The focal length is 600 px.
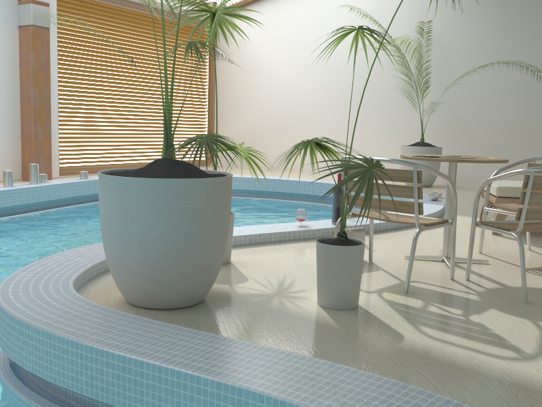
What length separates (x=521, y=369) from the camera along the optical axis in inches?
90.9

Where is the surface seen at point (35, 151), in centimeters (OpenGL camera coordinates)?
(-337, 74, -863)

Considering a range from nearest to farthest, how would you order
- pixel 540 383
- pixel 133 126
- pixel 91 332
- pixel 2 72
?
pixel 540 383, pixel 91 332, pixel 2 72, pixel 133 126

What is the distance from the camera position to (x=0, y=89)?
839 cm

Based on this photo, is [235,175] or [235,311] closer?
[235,311]

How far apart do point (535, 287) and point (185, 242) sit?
213cm

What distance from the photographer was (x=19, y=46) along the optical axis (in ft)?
28.1

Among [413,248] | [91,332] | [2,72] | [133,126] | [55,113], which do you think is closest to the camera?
[91,332]

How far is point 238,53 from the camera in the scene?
1255 cm

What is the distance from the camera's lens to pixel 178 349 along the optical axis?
219 cm

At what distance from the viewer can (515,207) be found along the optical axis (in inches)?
173

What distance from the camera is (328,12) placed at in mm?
11415

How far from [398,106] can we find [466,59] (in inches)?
54.9

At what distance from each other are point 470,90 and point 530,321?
799 centimetres

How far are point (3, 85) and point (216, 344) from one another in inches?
293

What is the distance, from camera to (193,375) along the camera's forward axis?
1.99 metres

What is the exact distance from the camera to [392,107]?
10.9m

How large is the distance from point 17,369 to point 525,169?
272 cm

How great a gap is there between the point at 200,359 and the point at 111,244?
3.13ft

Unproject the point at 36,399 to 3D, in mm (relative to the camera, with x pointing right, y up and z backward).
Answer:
(-962, -804, -2470)

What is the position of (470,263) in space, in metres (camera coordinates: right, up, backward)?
(1.20, -0.36, -3.65)

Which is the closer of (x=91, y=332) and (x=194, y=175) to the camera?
(x=91, y=332)

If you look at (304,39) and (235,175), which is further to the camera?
(304,39)
